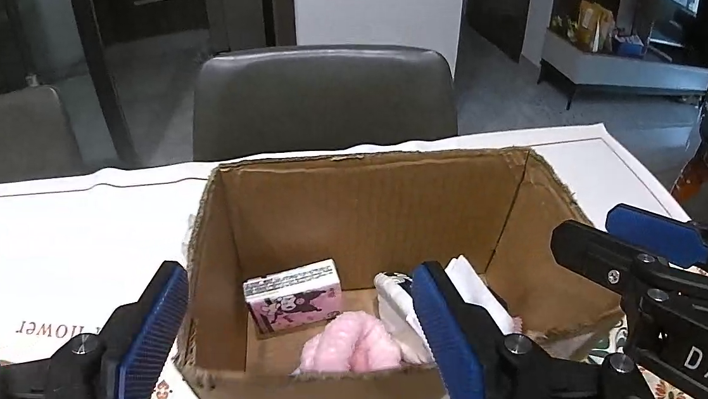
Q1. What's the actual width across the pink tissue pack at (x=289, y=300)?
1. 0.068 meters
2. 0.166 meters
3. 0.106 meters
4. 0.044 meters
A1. 1.

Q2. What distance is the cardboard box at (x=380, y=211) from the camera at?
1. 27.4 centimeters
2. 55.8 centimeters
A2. 1.

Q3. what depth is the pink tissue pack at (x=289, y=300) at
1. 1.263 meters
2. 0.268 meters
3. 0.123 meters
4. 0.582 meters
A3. 2.

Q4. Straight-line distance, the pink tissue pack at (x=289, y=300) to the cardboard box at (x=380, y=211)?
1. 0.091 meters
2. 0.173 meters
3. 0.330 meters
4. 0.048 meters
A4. 1.

